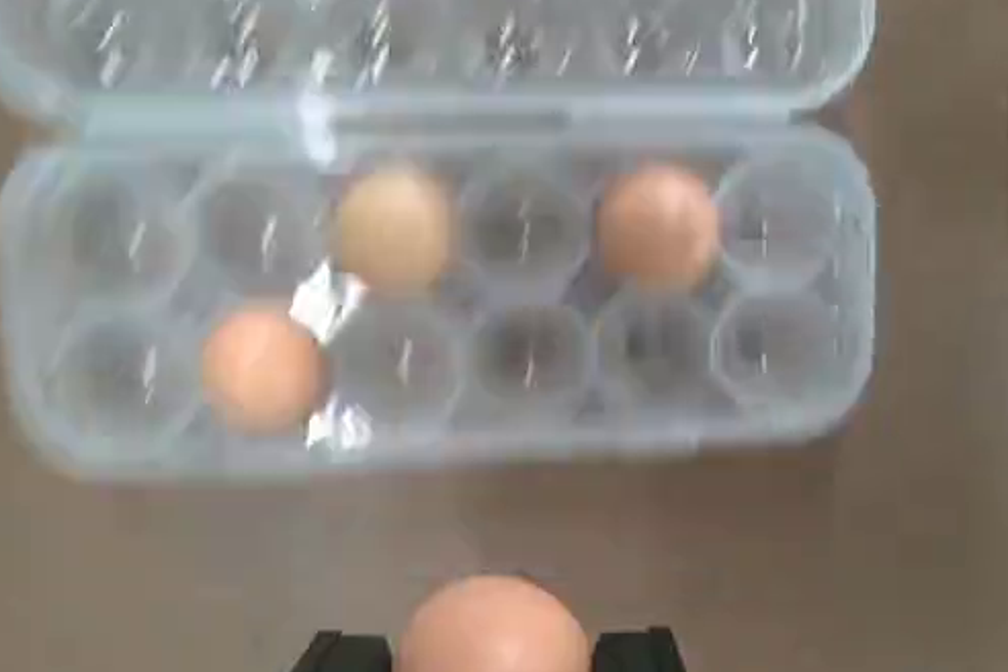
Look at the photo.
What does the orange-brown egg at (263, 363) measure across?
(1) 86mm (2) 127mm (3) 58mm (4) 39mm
(4)

